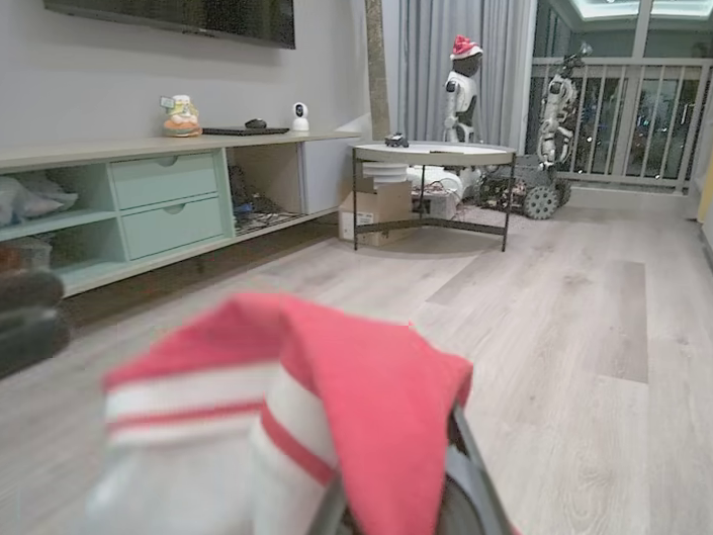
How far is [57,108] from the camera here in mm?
1800

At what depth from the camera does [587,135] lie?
12.318 feet

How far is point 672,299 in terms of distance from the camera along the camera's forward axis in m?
1.766

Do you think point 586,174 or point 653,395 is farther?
point 586,174

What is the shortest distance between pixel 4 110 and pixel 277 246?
1.180 m

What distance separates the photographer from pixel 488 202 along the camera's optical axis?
3540 mm

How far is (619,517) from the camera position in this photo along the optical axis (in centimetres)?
79.5

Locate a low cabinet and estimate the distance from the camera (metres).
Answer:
(96, 211), 1.586 metres

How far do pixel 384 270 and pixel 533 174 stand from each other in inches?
62.67

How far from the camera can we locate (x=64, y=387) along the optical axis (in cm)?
130.7

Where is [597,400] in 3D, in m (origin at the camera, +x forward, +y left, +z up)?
(1.143, -0.574, -0.319)

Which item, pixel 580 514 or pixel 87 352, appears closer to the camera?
pixel 580 514

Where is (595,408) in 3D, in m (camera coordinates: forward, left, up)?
(1.117, -0.557, -0.329)

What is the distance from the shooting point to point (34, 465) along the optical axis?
101.0 centimetres

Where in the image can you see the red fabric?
(328, 363)

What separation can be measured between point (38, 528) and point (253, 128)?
1861 mm

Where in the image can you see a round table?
[434, 155]

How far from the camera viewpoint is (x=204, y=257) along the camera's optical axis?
2.386 meters

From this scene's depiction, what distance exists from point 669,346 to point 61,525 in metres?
1.521

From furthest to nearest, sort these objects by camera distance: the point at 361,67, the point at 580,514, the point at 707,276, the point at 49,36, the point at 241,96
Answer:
the point at 361,67, the point at 241,96, the point at 707,276, the point at 49,36, the point at 580,514
